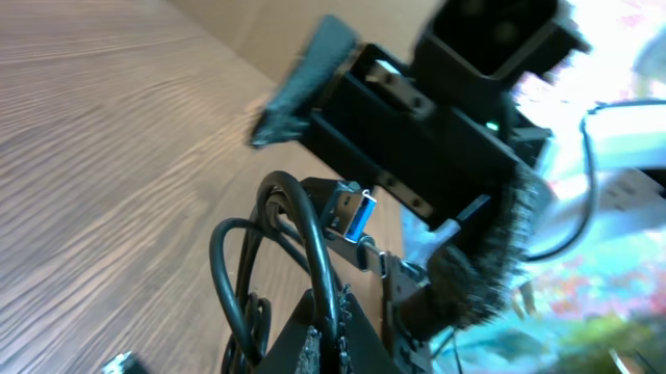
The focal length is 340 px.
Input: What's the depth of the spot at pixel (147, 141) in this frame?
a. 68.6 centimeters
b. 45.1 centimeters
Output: b
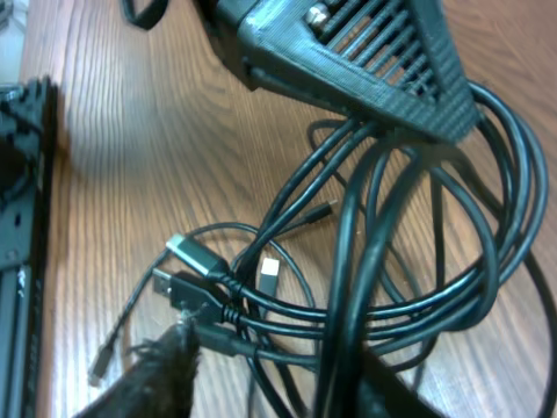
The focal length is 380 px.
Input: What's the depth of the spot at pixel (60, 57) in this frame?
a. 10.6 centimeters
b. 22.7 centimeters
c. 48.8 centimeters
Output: c
